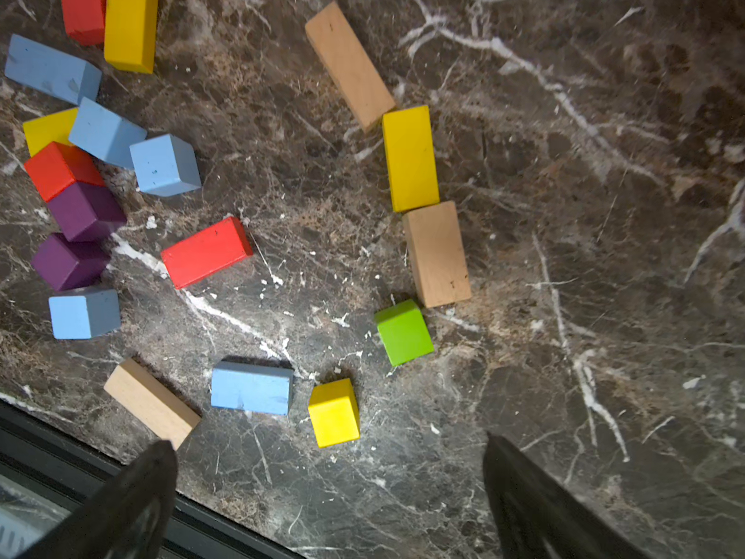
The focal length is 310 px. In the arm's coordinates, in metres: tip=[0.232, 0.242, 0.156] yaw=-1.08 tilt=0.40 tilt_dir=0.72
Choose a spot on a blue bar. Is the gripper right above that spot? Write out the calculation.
Blue bar: pixel (252, 388)
Spot straight below the gripper: (348, 332)
Offset right in the image ~ -0.070 m
Offset up in the image ~ -0.038 m
Image right, in the arm's axes = (cos(yaw), sin(yaw)) = (cos(-1.08), sin(-1.08)) = (0.471, -0.882)
Image up, in the arm's axes = (-sin(yaw), cos(yaw)) = (0.882, 0.471)
Move = offset right * image right + offset up * image up = -0.070 * (0.471, -0.882) + (-0.038) * (0.882, 0.471) = (-0.066, 0.044) m
Goal = tip + move = (0.232, 0.242) + (-0.066, 0.044) = (0.166, 0.286) m
Length of the move = sqrt((-0.066)**2 + 0.044**2) = 0.079 m
Lined up (within 0.02 m)? 0.079 >= 0.02, so no
